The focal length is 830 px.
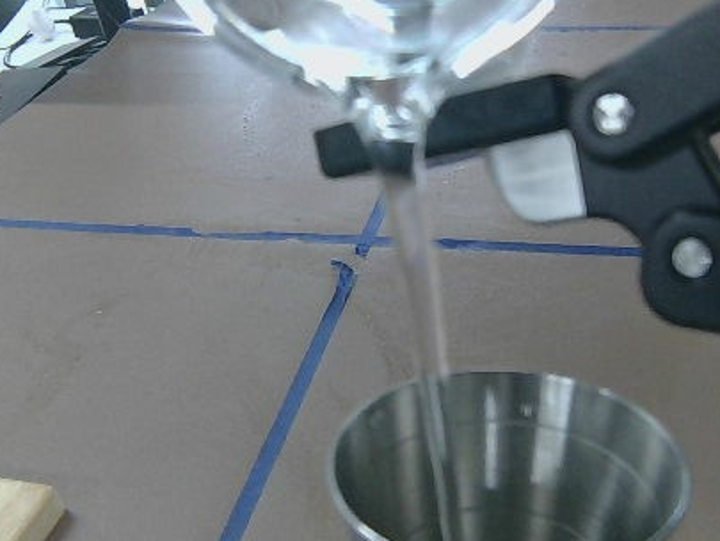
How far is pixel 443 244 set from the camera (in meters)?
0.552

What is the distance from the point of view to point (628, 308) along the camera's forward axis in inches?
18.65

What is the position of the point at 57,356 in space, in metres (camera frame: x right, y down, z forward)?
(-0.179, 0.051, 0.508)

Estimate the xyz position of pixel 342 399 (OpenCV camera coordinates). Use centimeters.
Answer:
(-0.9, 6.9, 44.5)

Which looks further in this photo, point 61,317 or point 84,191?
point 84,191

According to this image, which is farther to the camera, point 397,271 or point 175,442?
point 397,271

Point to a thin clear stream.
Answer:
(431,292)

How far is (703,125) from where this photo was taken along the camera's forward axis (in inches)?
4.61

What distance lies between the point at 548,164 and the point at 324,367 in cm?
34.2

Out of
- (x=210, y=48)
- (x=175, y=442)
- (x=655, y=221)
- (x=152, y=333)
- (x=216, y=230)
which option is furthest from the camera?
(x=210, y=48)

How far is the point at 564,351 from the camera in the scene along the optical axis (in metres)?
0.452

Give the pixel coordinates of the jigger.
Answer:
(511, 467)

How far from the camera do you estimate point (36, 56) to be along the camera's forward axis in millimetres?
1223

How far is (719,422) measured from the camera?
395 millimetres

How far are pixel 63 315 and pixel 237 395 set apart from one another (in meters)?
0.152

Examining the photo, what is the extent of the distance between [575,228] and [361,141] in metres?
0.407

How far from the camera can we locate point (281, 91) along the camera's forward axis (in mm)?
794

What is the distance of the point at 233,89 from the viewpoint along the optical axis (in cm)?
81.0

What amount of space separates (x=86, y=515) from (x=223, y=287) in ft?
0.589
